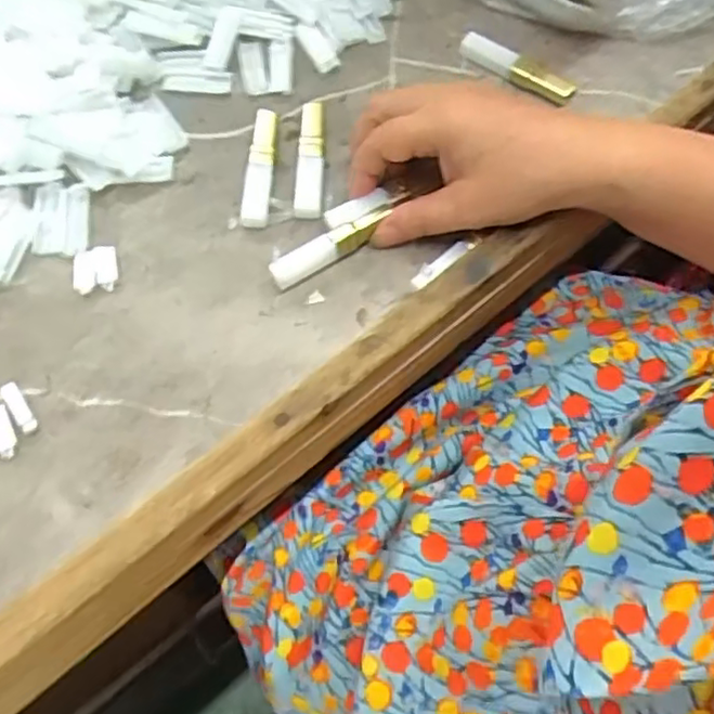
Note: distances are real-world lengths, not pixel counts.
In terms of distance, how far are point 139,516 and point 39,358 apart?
0.110 meters

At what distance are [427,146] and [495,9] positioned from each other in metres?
0.164

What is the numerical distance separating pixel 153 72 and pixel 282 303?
0.173m

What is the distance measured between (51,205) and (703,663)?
0.364m

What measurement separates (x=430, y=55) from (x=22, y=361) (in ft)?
0.997

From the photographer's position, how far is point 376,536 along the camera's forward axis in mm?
385

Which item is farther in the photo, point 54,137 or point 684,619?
point 54,137

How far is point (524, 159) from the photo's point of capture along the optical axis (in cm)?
34.0

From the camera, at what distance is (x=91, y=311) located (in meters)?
0.367

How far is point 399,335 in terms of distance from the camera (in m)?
0.342

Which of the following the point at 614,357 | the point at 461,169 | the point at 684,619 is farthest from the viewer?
the point at 614,357

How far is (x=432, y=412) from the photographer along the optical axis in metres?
0.414

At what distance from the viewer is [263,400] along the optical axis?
0.352 metres

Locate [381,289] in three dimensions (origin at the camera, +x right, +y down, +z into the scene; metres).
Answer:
(0.013, -0.036, 0.381)

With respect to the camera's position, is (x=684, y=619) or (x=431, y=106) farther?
(x=431, y=106)

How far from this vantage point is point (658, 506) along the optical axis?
242mm

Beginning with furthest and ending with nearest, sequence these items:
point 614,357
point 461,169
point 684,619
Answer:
1. point 614,357
2. point 461,169
3. point 684,619

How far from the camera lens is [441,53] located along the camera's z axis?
1.475 ft

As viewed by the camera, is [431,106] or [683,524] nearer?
[683,524]

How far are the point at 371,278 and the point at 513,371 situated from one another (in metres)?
0.106

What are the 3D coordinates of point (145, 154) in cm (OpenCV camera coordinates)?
(-12.0, -11.5, 40.1)

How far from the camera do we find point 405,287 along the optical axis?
1.251ft

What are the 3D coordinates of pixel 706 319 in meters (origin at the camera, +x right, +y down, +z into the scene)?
(0.193, -0.021, 0.390)
